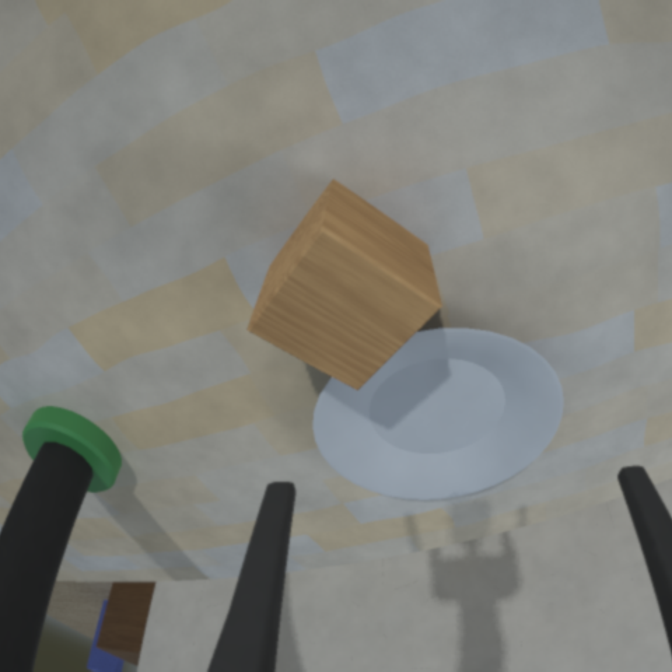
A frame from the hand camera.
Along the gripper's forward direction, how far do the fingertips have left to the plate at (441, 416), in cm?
around 14.8 centimetres
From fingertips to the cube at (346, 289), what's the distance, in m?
around 0.097 metres
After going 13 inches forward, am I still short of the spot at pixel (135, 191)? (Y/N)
N
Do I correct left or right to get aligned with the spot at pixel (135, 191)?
left
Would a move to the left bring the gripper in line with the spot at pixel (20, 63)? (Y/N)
Y
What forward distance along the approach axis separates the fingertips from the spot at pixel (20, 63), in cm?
around 14.2 centimetres
